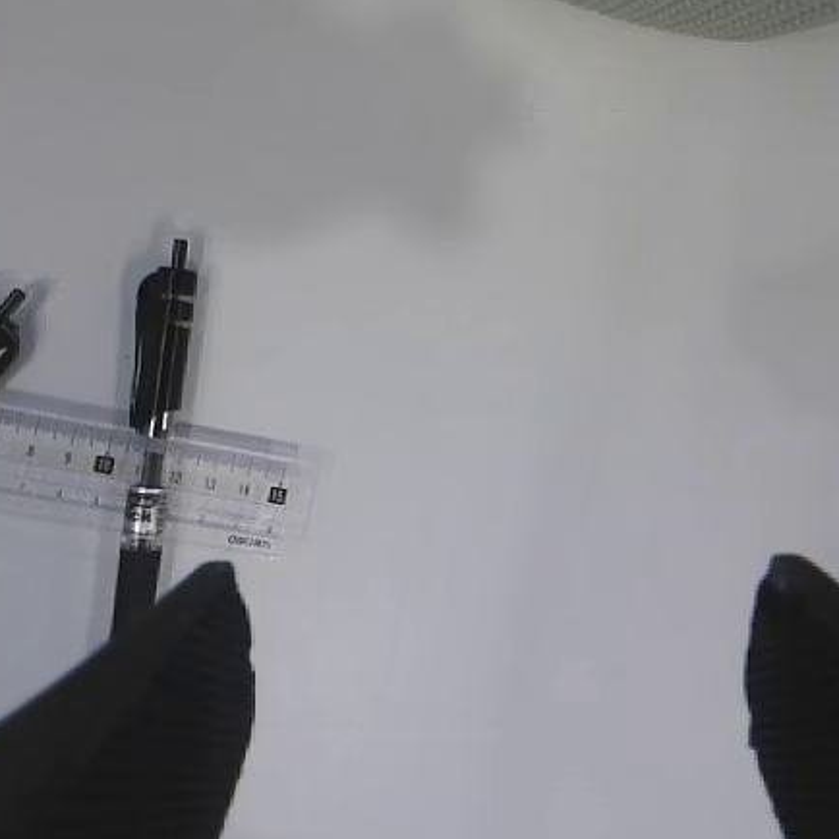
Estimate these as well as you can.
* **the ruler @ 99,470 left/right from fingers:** Left: 11.5 centimeters
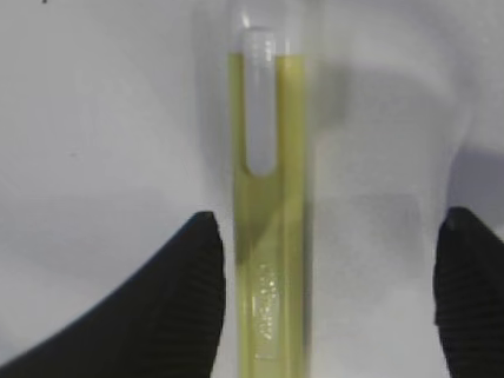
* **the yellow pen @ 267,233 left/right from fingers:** Left: 1.3 centimeters
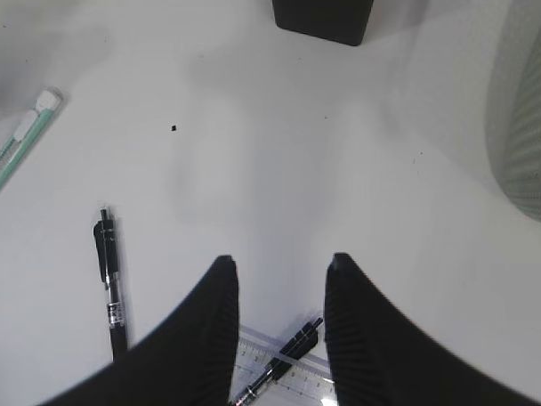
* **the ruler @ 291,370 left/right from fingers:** Right: 1.1 centimeters
